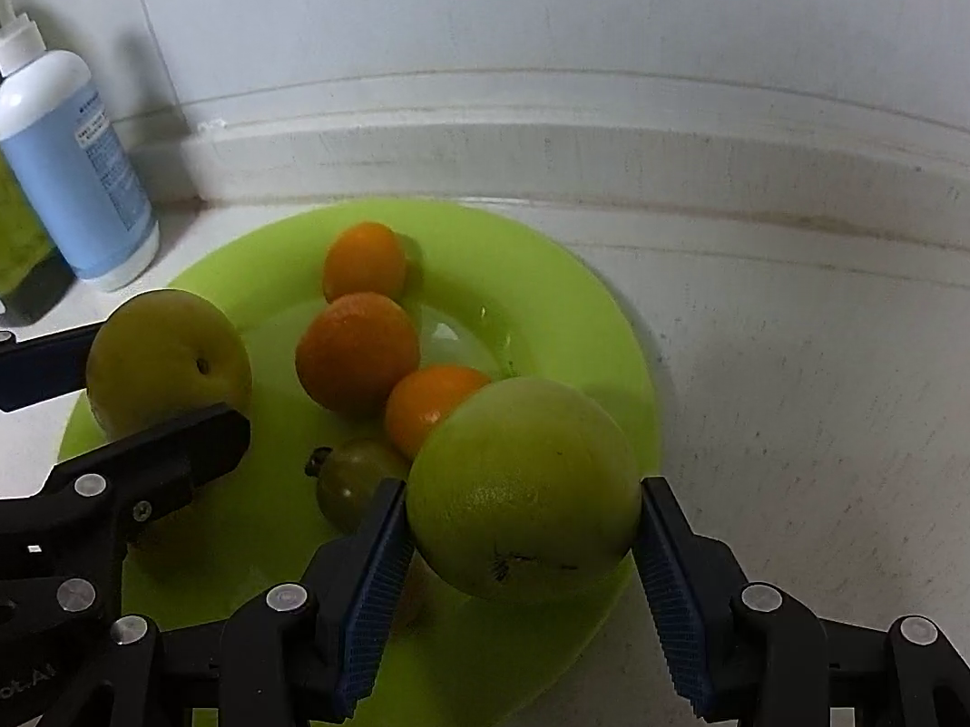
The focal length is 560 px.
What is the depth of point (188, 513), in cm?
16.0
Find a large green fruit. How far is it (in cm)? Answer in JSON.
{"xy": [526, 487], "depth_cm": 9.7}
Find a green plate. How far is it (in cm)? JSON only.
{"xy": [496, 299], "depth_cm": 20.4}
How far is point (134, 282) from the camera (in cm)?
25.5
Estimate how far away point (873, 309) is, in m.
0.208
